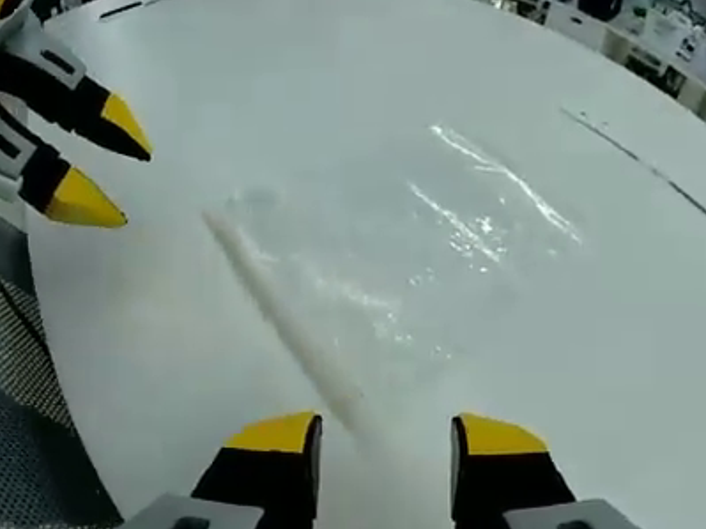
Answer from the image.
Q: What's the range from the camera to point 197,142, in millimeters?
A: It's 296 mm away.
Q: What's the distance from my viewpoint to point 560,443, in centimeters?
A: Point 560,443 sits about 16.1 cm away.
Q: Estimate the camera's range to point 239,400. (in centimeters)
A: I'd estimate 16.9 cm.
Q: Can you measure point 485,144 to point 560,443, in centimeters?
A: Around 27.4 cm, point to point.
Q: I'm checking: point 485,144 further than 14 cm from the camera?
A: Yes.
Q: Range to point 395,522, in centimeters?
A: Close to 13.7 cm.
